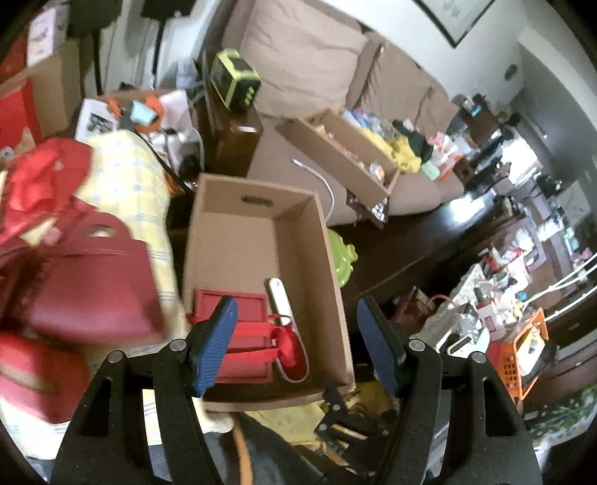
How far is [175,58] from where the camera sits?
648 millimetres

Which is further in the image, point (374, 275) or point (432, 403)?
point (374, 275)

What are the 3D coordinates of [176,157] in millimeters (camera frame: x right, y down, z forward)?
(-304, -209, 499)

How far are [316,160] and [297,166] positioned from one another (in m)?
0.082

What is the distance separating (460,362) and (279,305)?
374mm

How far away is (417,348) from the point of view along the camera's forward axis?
7.0 centimetres

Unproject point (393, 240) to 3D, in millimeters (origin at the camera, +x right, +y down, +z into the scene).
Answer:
(605, 4, 1354)

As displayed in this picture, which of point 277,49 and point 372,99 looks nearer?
point 277,49

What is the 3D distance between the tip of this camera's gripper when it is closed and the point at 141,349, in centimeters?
15.2

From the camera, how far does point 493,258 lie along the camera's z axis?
3.459 ft

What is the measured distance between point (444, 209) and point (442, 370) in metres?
2.457

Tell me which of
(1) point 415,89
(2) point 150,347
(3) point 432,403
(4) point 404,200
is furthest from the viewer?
(1) point 415,89

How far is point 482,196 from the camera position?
326.5cm

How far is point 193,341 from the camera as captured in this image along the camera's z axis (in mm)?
76

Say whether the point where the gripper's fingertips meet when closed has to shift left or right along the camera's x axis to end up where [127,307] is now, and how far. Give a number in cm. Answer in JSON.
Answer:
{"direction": "left", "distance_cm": 11.1}

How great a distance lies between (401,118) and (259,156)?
3.286 ft

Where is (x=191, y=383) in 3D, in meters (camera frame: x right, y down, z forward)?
(-0.034, 0.047, 0.059)

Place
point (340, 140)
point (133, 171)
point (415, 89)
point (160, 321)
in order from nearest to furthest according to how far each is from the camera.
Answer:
point (160, 321), point (133, 171), point (340, 140), point (415, 89)

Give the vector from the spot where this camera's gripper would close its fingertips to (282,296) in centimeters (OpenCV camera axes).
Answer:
(-2.7, 7.1, 29.7)

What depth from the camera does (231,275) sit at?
43.2 centimetres

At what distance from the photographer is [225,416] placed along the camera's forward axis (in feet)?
0.712

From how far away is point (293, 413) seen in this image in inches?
19.69

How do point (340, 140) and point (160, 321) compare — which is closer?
point (160, 321)

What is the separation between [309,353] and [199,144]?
51.3 centimetres

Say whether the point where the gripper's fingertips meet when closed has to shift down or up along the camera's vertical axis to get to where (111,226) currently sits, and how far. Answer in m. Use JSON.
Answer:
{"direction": "up", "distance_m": 0.048}

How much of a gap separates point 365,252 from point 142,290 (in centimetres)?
115.3

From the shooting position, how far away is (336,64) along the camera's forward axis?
0.715 m
